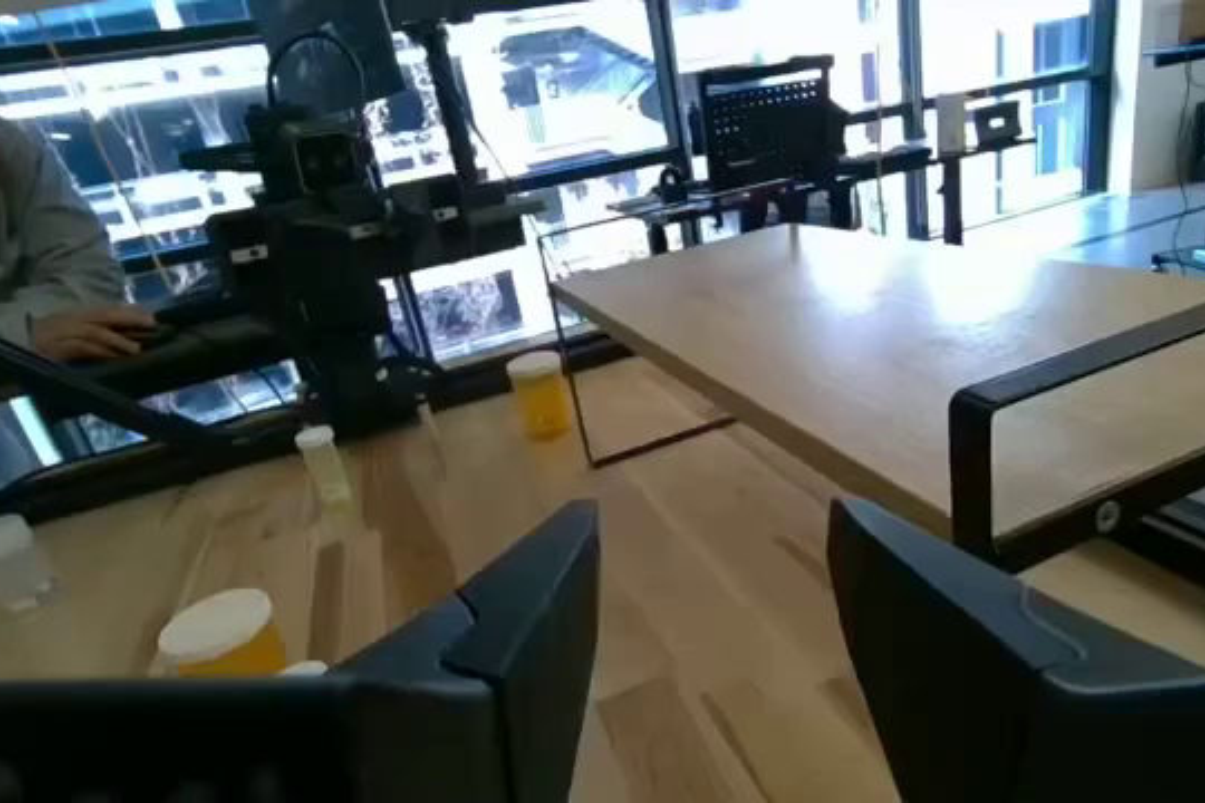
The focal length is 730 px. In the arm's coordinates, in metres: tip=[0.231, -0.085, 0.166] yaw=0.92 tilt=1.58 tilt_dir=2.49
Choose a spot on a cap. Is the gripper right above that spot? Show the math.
Cap: at (228, 616)
Where the gripper would land: below the image
Error right in the image ≈ -0.228 m
Error up in the image ≈ 0.179 m
Image right, in the arm's axes = (cos(yaw), sin(yaw)) = (cos(0.92), sin(0.92)) = (0.606, 0.796)
Image up, in the arm's axes = (-sin(yaw), cos(yaw)) = (-0.796, 0.606)
Move = error right × image right + error up × image up = -0.228 × (0.606, 0.796) + 0.179 × (-0.796, 0.606) = (-0.281, -0.073) m
New position = tip + move = (0.231, -0.085) + (-0.281, -0.073) = (-0.050, -0.158) m
Length of the move = √((-0.281)² + (-0.073)²) = 0.290 m
Lined up (within 0.02 m)? 0.290 ≥ 0.02, so no
